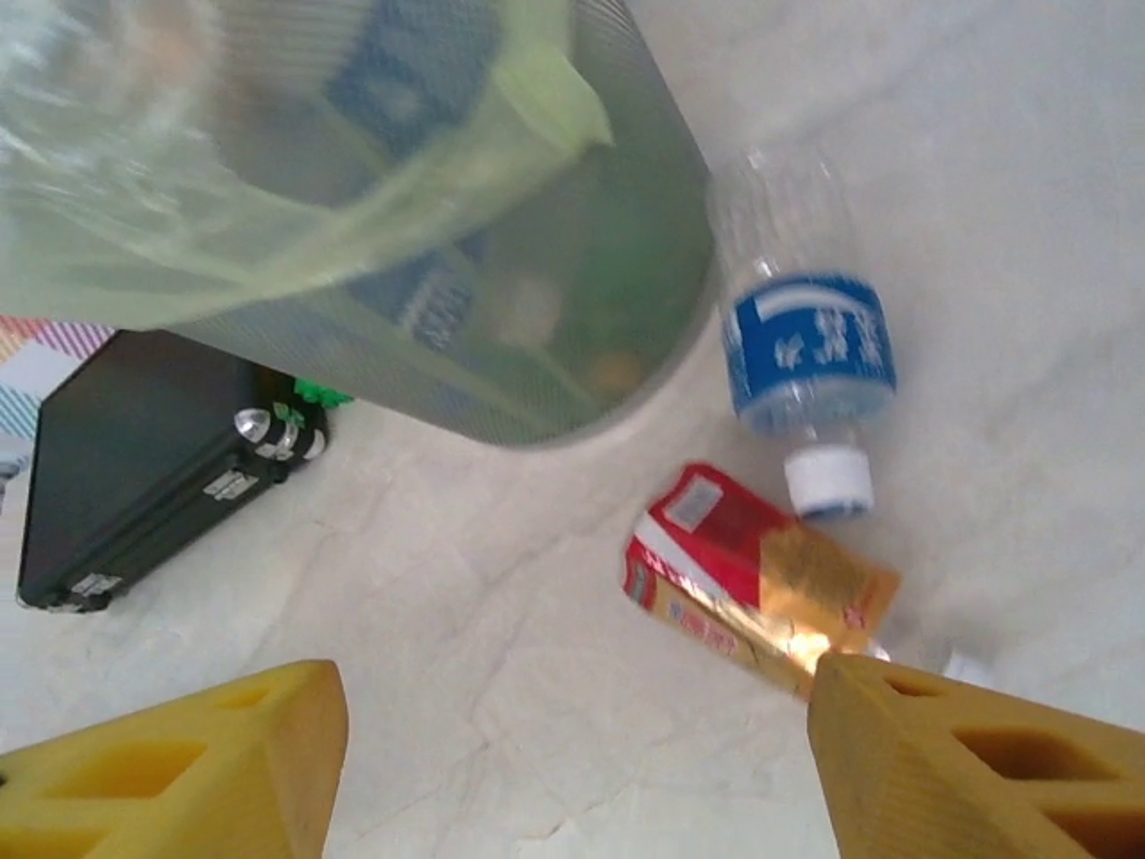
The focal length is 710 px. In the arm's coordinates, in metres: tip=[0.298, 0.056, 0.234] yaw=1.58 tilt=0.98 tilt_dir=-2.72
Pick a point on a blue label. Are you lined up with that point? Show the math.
Blue label: at (807, 340)
Going straight down, the gripper lands at: (875, 718)
Gap right in the image: about 0.009 m (measured parallel to the ground, though from here the point appears left of the landing spot)
Gap up in the image: about 0.130 m
Image right, in the arm's axes = (cos(yaw), sin(yaw)) = (cos(1.58), sin(1.58)) = (-0.009, 1.000)
Image up, in the arm's axes = (-sin(yaw), cos(yaw)) = (-1.000, -0.009)
Move = gap right * image right + gap up * image up = 0.009 * (-0.009, 1.000) + 0.130 * (-1.000, -0.009) = (-0.130, 0.008) m
New position = tip + move = (0.298, 0.056) + (-0.130, 0.008) = (0.168, 0.064) m
Length of the move = sqrt((-0.130)^2 + 0.008^2) = 0.130 m
Lined up (within 0.02 m)? 0.130 >= 0.02, so no
